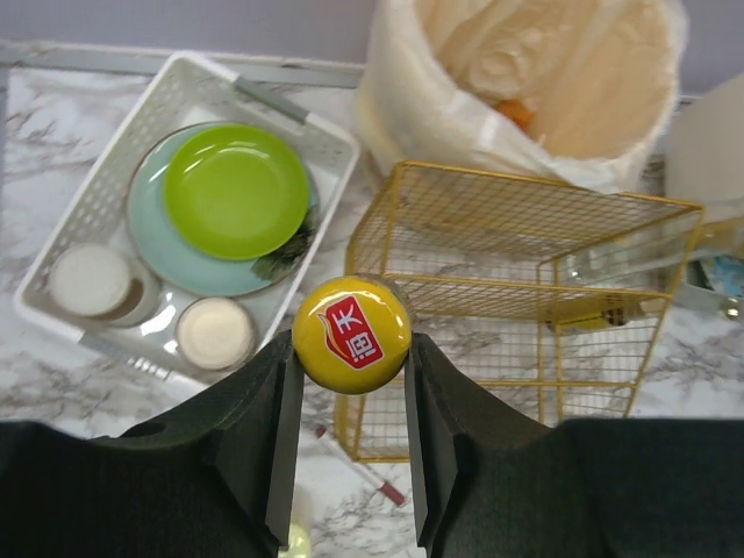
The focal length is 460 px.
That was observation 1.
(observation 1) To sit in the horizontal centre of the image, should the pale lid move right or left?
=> right
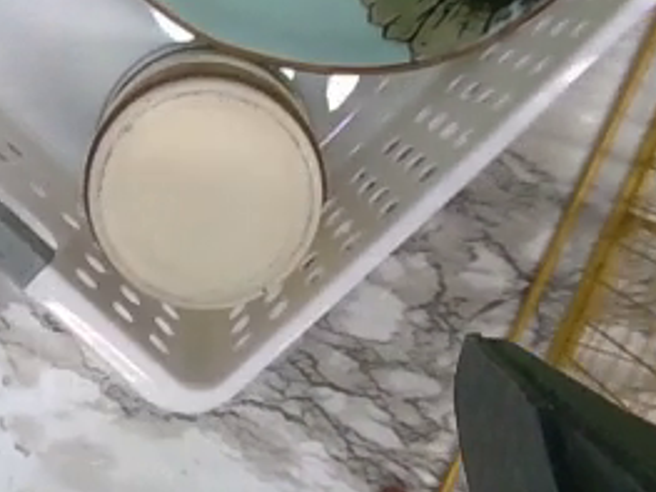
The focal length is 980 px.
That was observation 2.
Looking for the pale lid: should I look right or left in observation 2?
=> left
